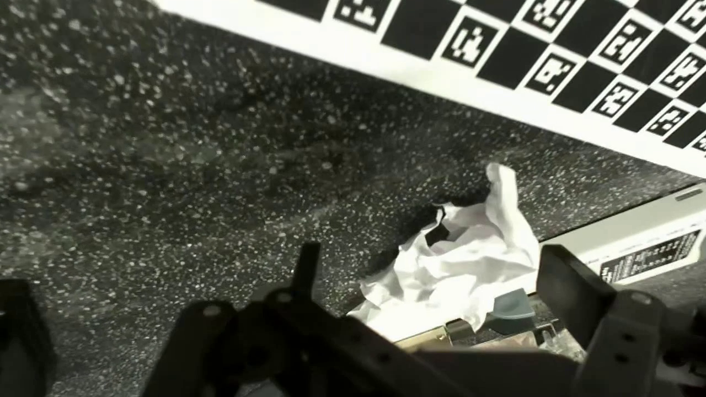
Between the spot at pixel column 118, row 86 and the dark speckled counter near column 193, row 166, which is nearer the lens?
spot at pixel column 118, row 86
